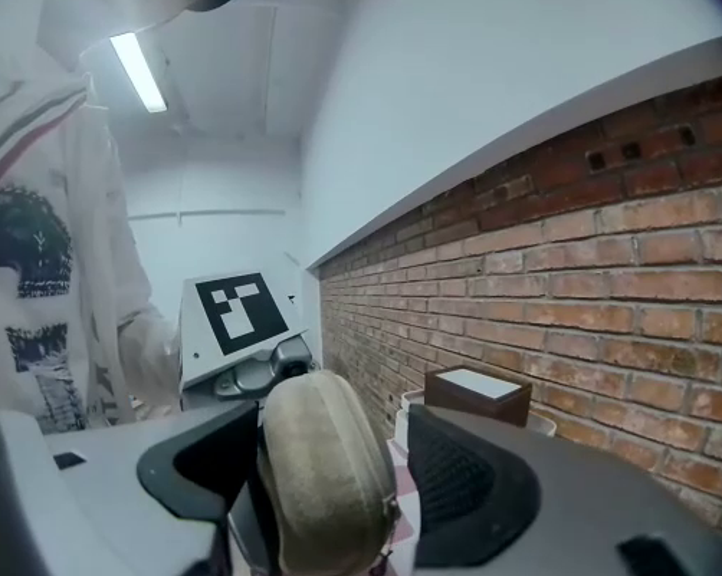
Operator: I want to know how far the spot at pixel (481,361) is from the camera. Answer in centimetres. Answer in a sentence.
Robot: Seen from the camera, the spot at pixel (481,361) lies at a depth of 56.6 centimeters.
Operator: Estimate the distance from the camera to the spot at pixel (225,154). Answer in centimetres. Answer in a sentence.
Robot: Relative to the camera, the spot at pixel (225,154) sits at a depth of 213.5 centimeters.
Operator: Compare the spot at pixel (328,267) with the spot at pixel (495,358): which one is closer to the camera? Answer in a sentence.
Robot: In the comparison between the spot at pixel (328,267) and the spot at pixel (495,358), the closer to the camera is the spot at pixel (495,358).
Operator: Estimate how far from the lens the spot at pixel (255,412) is. Answer in centimetres. Use a full sentence.
Robot: The camera's distance to the spot at pixel (255,412) comes out to 6.9 centimeters.
Operator: Please tell me whether the spot at pixel (220,391) or the spot at pixel (439,201) is farther from the camera. Answer in a sentence.
Robot: In this photo, of the spot at pixel (220,391) and the spot at pixel (439,201), the more distant one is the spot at pixel (439,201).
Operator: Estimate the true distance between the spot at pixel (328,267) and the spot at pixel (255,412). Answer in centimetres. Reply in plain English.
Robot: Straight-line distance, the spot at pixel (328,267) to the spot at pixel (255,412): 201.9 centimeters.
